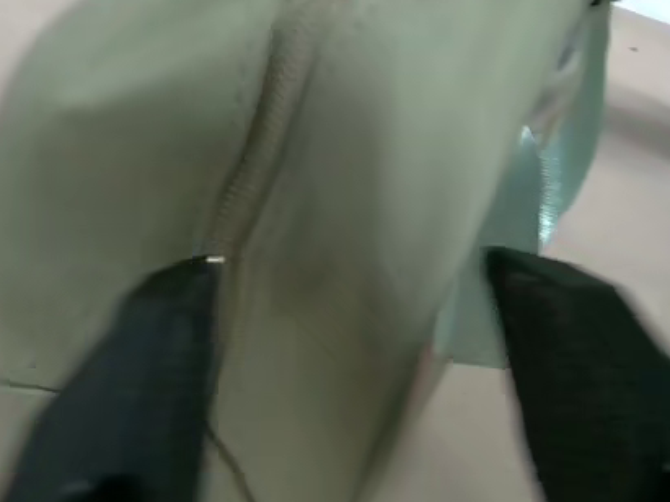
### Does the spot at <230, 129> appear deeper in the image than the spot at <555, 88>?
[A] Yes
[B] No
B

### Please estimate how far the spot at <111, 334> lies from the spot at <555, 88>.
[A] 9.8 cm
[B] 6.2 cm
A

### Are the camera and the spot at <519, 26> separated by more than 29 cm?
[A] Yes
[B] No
B

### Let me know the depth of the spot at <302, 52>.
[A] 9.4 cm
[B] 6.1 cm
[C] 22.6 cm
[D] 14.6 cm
A

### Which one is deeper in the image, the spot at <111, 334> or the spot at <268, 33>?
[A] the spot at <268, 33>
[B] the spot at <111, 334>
A

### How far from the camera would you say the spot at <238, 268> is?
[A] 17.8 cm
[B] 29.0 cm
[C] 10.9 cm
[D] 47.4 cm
C

